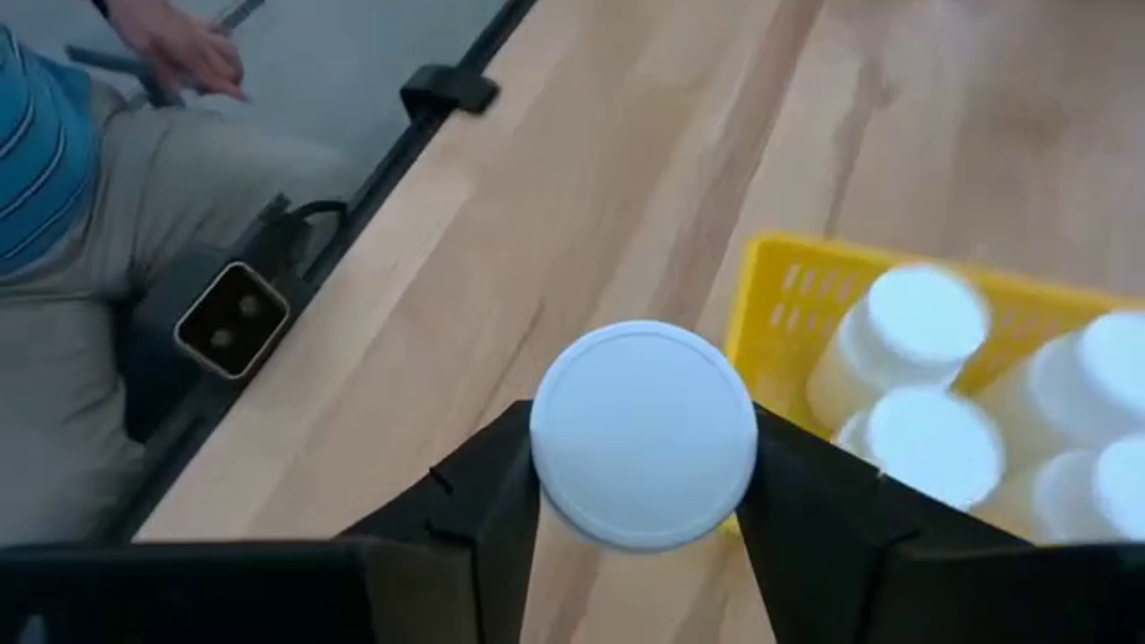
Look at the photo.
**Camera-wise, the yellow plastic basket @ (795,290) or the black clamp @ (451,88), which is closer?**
The yellow plastic basket

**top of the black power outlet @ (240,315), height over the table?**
4.6 centimeters

